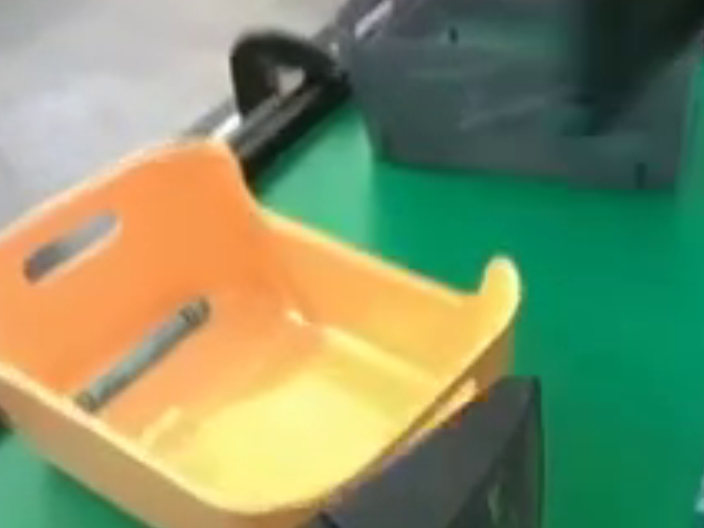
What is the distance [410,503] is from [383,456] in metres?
0.280

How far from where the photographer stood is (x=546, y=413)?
0.457 meters

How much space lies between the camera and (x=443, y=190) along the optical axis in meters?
0.596

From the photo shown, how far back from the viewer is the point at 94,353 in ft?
1.677

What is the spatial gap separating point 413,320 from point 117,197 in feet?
0.457

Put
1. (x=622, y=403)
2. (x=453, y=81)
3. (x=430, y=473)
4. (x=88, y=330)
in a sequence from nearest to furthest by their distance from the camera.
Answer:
(x=430, y=473)
(x=622, y=403)
(x=88, y=330)
(x=453, y=81)

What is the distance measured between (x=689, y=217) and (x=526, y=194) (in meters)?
0.090

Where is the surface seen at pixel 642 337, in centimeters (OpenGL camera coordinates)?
(13.3, -3.4, -48.2)

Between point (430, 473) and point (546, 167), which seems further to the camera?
point (546, 167)

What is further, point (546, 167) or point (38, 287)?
point (546, 167)

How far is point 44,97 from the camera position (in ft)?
8.415

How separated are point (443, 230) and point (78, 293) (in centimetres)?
17.7

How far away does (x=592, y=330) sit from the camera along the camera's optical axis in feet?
1.614

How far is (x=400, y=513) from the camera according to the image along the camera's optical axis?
0.249ft

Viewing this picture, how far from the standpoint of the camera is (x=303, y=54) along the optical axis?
676 mm

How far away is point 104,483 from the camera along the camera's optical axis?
1.430 ft

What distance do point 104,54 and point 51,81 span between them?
0.134 meters

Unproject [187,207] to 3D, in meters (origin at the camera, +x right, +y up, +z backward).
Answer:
(-0.069, 0.026, -0.516)

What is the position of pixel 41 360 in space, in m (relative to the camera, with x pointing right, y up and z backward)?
(-0.123, -0.040, -0.495)

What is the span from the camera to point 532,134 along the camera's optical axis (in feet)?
1.844

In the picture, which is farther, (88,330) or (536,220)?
(536,220)

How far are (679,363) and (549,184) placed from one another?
0.509 feet

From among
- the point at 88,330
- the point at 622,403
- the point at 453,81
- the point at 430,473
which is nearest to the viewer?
the point at 430,473
